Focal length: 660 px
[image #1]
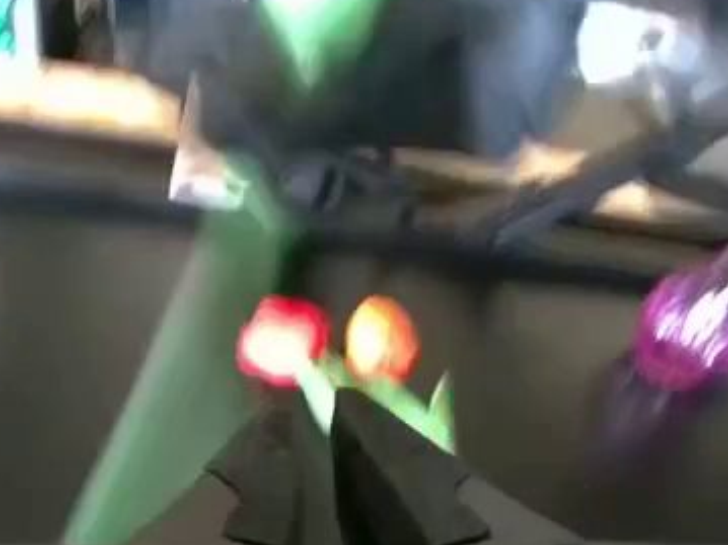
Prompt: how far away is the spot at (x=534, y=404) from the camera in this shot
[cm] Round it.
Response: 38

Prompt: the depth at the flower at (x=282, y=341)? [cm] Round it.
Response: 34

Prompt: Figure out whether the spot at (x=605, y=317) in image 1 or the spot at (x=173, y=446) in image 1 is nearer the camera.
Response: spot at (x=173, y=446) in image 1

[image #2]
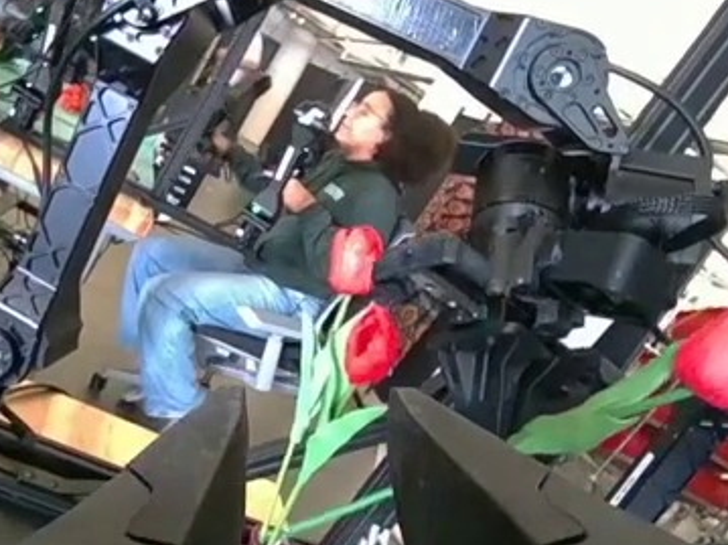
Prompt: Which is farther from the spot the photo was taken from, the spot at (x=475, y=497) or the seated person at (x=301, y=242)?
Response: seated person at (x=301, y=242)

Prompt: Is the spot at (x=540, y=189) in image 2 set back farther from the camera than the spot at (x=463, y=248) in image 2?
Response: Yes

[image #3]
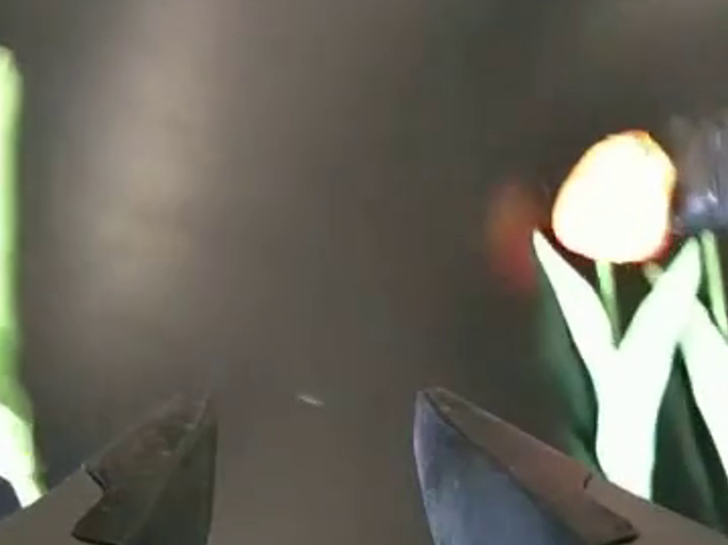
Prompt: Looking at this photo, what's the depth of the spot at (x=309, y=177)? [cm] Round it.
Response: 22

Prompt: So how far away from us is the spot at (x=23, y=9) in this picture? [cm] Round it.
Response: 19

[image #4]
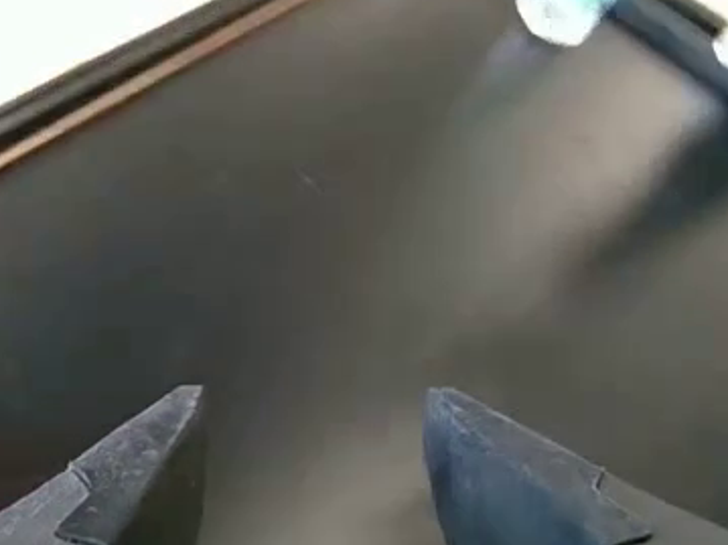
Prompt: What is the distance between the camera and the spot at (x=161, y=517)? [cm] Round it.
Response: 7

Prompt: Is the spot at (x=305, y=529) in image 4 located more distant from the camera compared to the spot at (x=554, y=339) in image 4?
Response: No

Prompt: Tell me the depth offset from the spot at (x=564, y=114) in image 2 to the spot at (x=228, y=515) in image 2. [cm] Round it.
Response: -34

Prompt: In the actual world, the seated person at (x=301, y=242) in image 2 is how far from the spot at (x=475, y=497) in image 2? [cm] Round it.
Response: 188

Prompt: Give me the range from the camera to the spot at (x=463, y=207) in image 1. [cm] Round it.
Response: 48

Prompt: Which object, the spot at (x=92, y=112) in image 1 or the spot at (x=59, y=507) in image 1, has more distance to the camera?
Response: spot at (x=92, y=112) in image 1

